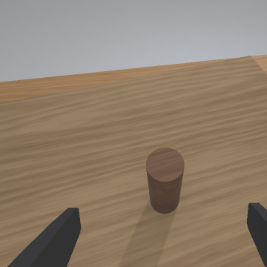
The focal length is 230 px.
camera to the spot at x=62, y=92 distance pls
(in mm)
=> 336
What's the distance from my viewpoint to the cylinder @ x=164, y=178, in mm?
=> 166
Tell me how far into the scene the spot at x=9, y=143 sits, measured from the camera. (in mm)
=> 292
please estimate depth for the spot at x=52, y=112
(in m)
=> 0.315
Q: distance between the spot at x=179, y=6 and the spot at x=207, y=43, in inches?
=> 20.8
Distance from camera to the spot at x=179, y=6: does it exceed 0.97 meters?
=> yep
